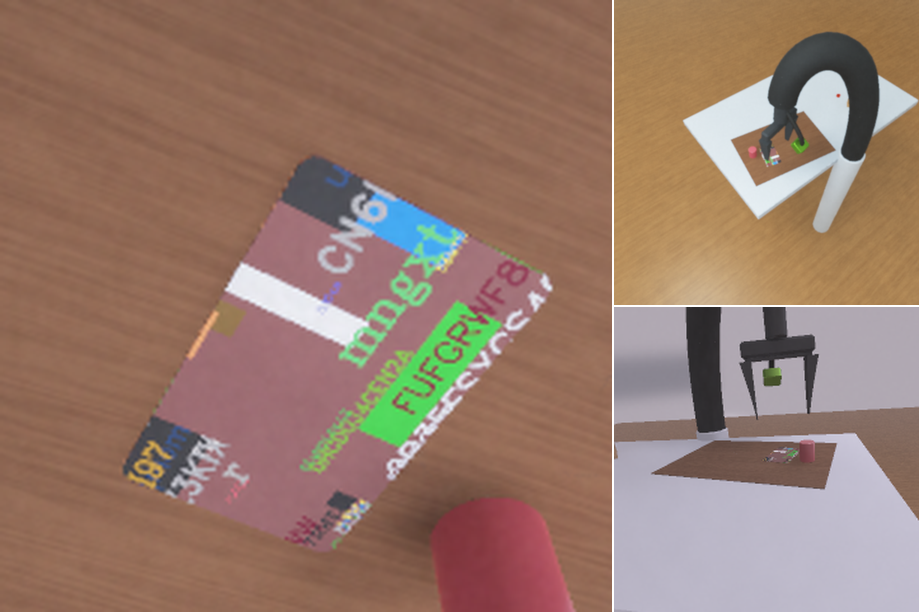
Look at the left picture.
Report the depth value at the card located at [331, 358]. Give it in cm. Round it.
17cm

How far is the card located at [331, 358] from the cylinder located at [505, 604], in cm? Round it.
6cm

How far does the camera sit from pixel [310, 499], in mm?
186mm

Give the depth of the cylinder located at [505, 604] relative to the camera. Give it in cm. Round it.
16cm

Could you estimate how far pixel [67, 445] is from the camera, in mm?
178mm

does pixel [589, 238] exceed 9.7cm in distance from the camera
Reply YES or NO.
YES

